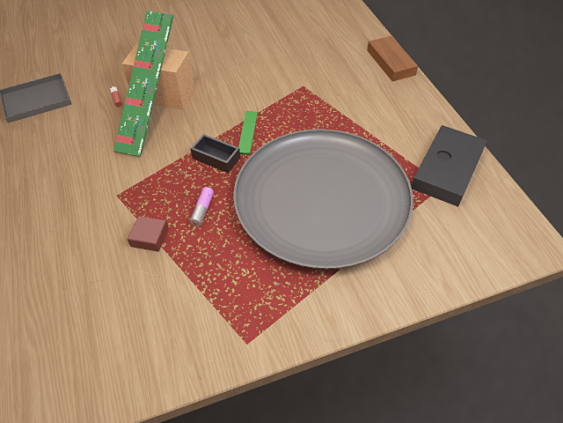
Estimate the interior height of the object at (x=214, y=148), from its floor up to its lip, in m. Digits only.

0.021

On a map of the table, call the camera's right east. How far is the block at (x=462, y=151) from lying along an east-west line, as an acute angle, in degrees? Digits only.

61

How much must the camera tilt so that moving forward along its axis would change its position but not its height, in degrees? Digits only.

53

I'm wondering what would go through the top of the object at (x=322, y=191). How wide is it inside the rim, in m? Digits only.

0.269

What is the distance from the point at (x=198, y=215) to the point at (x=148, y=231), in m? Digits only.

0.077

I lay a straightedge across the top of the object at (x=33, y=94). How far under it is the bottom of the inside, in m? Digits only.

0.011

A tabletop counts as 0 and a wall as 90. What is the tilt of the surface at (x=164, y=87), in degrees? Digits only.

90

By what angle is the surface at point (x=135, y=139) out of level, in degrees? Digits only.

33

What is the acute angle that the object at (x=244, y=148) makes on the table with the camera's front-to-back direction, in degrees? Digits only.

6

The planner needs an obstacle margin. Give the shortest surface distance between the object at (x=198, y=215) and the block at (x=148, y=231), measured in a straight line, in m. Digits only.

0.033

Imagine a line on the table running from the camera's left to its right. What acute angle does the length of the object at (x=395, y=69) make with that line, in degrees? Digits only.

69

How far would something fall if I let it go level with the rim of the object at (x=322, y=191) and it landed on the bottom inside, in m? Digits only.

0.021

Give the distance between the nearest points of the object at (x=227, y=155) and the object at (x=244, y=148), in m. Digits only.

0.006

